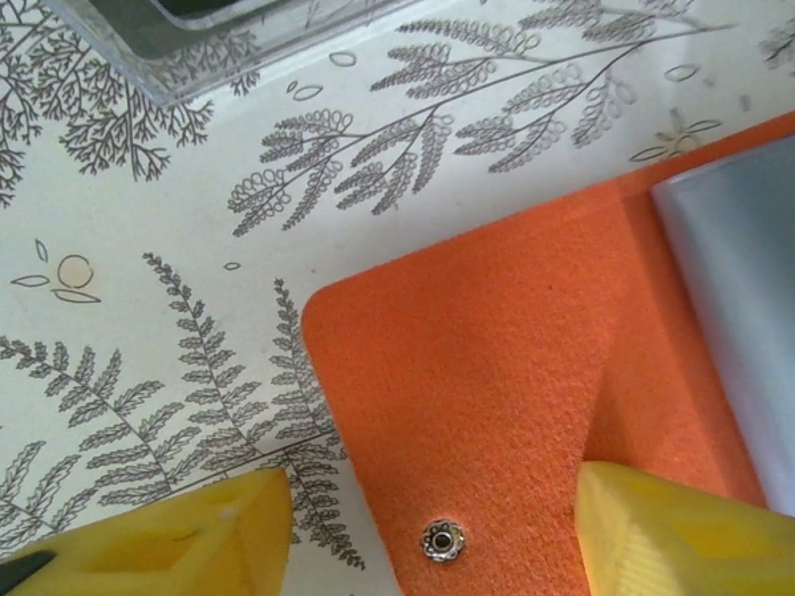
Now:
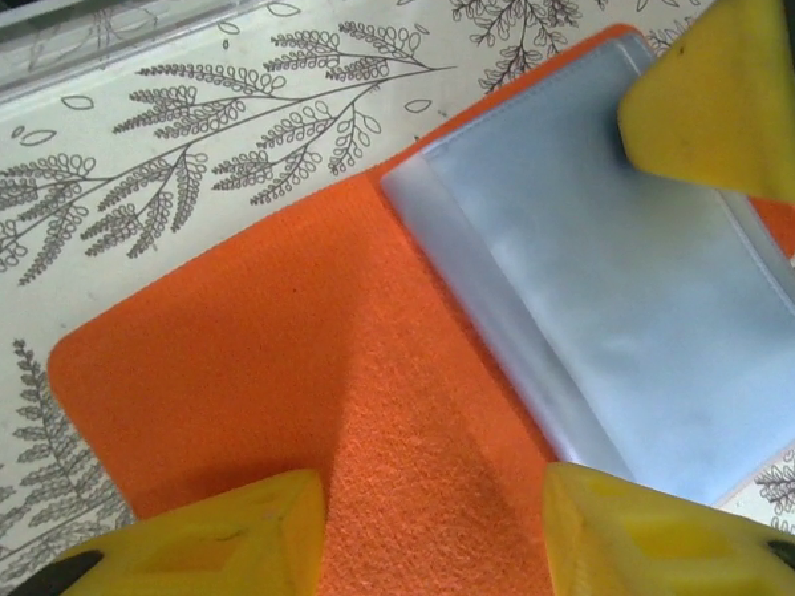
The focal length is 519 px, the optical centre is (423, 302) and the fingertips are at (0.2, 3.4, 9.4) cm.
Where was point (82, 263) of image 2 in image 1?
[334, 215]
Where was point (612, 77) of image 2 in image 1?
out of view
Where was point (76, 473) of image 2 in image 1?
[313, 402]
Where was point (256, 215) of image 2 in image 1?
[495, 186]
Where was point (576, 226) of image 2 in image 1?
out of view
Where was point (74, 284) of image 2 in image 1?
[325, 234]
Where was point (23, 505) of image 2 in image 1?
[272, 419]
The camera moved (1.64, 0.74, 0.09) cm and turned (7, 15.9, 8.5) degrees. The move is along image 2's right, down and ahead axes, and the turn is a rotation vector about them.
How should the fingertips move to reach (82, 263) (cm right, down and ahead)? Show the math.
Same point in image 1: (334, 215)
Lens distortion: small
With the camera's turn undone = (334, 215) rotated by (-7, -15.9, -8.5) degrees = (168, 301)
Disparity in x = 168 - 82 = 86 px
Pixels from centre = 168 - 423 = -255 px
Depth = (focal length * move right - pixels from centre * move ahead) / disparity = (519 * 1.64 - (-255) * 0.09) / 86 = (851.16 - (-22.95)) / 86 = 874.11 / 86 = 10.2 cm
Right of the camera = (x - centre x) * depth / focal length = (82 - 423) * 10.2 / 519 = -6.7 cm
Down from the camera = (y - centre y) * depth / focal length = (263 - 302) * 10.2 / 519 = -0.8 cm
From the fingertips = (right, down, depth) - fingertips = (-6.7, -0.8, 10.2) - (0.2, 3.4, 9.4) = (-6.9, -4.2, 0.8) cm
Between the fingers? no
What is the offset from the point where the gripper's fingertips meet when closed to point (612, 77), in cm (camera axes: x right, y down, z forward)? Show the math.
Same point in image 1: out of view, so can't triangulate
Depth by eye: about 11.2 cm
Right of the camera = (x - centre x) * depth / focal length = (612 - 423) * 11.2 / 519 = 4.1 cm
Down from the camera = (y - centre y) * depth / focal length = (77 - 302) * 11.2 / 519 = -4.9 cm
From the fingertips = (right, down, depth) - fingertips = (4.1, -4.9, 11.2) - (0.2, 3.4, 9.4) = (3.9, -8.3, 1.8) cm
Between the fingers? no
